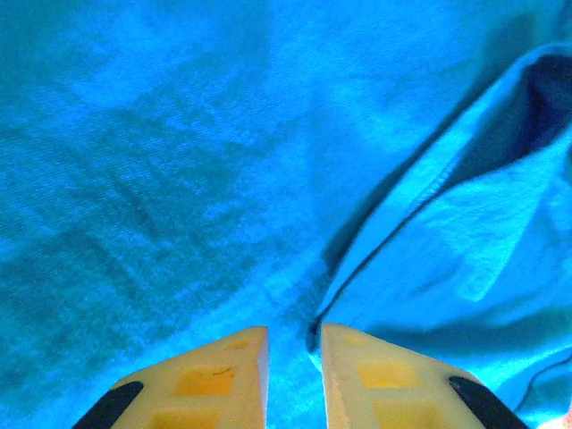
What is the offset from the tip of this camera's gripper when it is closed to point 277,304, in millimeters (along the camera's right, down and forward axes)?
(-6, -5, 21)

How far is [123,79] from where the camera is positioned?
0.279 ft

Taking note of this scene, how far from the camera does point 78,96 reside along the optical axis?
8.1 centimetres

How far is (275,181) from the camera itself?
4.23 inches

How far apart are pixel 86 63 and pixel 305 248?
0.079 metres

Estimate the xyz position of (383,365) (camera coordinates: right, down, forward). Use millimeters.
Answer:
(20, 31, 71)

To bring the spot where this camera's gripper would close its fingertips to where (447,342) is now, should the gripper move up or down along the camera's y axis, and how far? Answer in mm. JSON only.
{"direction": "down", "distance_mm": 21}

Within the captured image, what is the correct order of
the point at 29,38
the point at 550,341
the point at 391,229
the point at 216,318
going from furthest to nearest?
the point at 550,341
the point at 391,229
the point at 216,318
the point at 29,38

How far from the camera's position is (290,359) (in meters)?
0.120

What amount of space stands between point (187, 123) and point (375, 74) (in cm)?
6.5

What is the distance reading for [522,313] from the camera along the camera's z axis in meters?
0.170

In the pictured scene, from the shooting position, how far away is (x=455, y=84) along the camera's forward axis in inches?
5.13

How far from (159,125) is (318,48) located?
54 millimetres

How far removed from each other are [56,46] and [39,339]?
70 mm

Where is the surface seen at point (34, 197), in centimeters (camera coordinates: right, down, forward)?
(-6.0, -0.4, 8.1)

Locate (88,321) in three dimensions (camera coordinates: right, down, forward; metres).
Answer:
(-0.052, 0.028, 0.090)

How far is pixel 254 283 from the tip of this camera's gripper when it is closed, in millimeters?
24

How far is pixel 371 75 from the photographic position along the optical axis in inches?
4.57

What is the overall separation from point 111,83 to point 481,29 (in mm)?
132

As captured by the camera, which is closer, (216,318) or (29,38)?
(29,38)

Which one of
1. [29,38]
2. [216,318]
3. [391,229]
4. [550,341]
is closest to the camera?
[29,38]

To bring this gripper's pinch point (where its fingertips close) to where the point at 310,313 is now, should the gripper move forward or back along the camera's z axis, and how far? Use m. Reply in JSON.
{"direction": "forward", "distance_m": 0.028}

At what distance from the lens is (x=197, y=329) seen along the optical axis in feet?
0.341

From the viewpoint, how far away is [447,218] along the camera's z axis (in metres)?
0.137

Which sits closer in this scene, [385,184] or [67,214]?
[67,214]

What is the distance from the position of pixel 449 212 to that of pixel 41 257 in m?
0.134

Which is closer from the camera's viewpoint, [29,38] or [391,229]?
[29,38]
